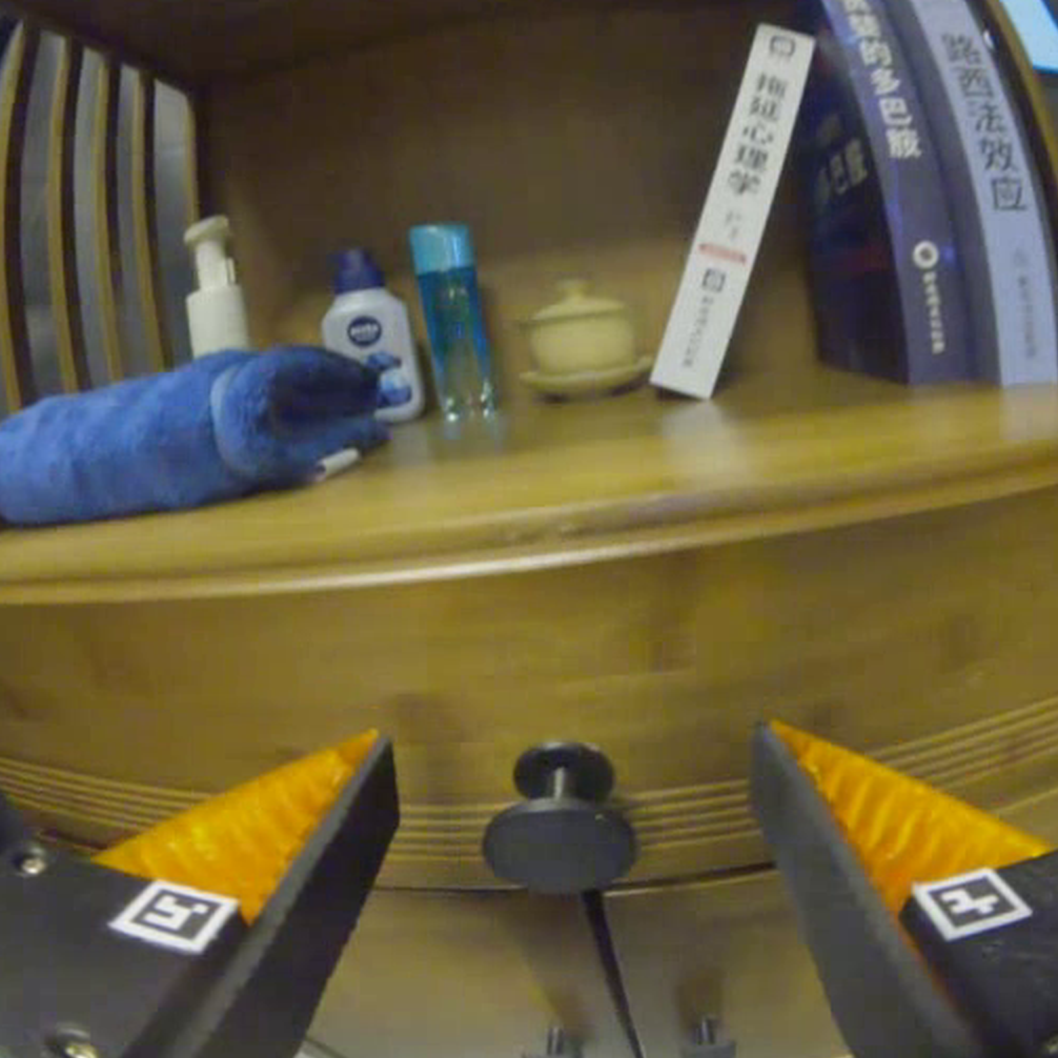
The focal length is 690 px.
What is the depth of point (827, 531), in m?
0.163
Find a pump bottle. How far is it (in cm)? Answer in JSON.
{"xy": [213, 293], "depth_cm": 39.3}
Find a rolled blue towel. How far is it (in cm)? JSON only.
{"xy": [173, 434], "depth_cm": 22.0}
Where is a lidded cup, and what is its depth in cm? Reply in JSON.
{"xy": [583, 337], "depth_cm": 39.8}
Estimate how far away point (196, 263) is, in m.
0.394
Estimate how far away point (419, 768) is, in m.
0.182
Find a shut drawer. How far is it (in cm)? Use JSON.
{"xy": [688, 646], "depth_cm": 17.1}
